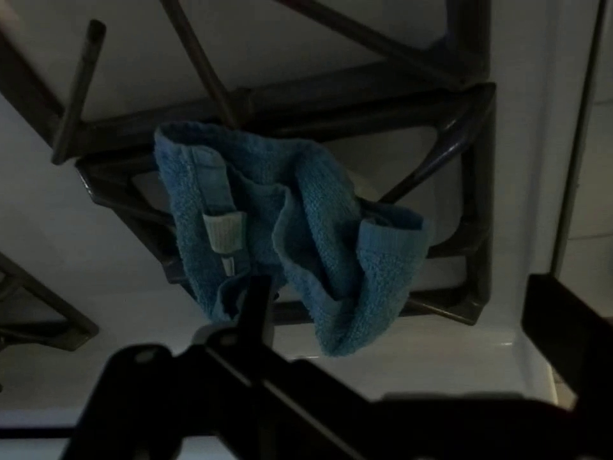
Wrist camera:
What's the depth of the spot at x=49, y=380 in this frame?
21.4 in
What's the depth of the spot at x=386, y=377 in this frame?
18.0 in
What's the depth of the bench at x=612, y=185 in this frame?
11.3 in
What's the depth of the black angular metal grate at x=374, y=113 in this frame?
10.1 in
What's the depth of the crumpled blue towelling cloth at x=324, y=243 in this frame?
9.9 in
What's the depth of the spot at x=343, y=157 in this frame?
12.0 in
